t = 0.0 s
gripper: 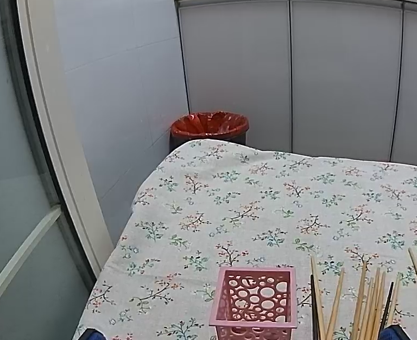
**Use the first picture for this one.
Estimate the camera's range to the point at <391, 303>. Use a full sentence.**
The distance between the lens and the point at <391, 303> is 363 millimetres.

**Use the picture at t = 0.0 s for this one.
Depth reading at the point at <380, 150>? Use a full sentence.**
The estimated depth of the point at <380, 150> from the camera is 1199 millimetres.

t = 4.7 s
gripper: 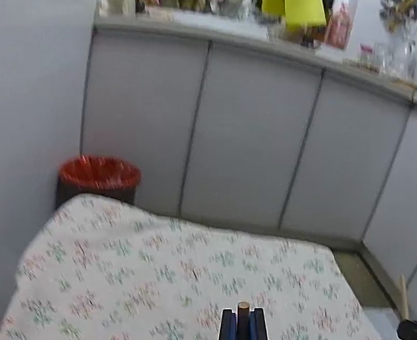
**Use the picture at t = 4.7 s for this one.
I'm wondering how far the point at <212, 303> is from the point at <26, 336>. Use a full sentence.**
Going straight from the point at <26, 336> to the point at <212, 303> covers 301 millimetres.

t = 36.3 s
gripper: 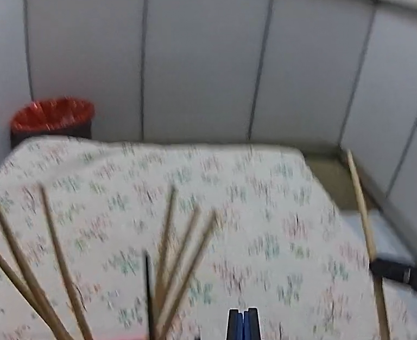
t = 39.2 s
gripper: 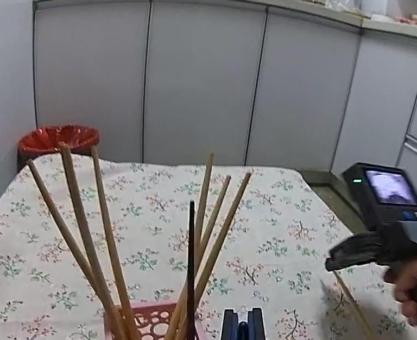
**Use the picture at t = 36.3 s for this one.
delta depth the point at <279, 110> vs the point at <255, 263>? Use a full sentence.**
The additional distance from the camera to the point at <279, 110>, beyond the point at <255, 263>, is 803 millimetres.

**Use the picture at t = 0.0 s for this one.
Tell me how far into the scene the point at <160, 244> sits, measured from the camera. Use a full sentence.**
The point at <160, 244> is at a depth of 533 millimetres.

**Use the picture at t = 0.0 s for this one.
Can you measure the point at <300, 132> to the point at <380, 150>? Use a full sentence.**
The actual distance between the point at <300, 132> and the point at <380, 150> is close to 329 millimetres.

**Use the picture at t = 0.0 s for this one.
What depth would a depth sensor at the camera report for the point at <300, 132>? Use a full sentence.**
By my estimate, the point at <300, 132> is 1255 millimetres from the camera.

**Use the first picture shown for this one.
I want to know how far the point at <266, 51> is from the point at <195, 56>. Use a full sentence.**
Between the point at <266, 51> and the point at <195, 56>, the distance is 263 millimetres.

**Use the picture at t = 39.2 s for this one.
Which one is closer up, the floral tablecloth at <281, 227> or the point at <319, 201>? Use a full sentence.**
Out of the floral tablecloth at <281, 227> and the point at <319, 201>, closest to the camera is the floral tablecloth at <281, 227>.

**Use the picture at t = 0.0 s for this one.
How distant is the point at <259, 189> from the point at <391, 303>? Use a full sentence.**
The Euclidean distance from the point at <391, 303> to the point at <259, 189> measures 350 millimetres.

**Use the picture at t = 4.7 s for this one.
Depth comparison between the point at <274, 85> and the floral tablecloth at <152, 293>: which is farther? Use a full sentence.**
Seen from the camera, of the point at <274, 85> and the floral tablecloth at <152, 293> the further one is the point at <274, 85>.

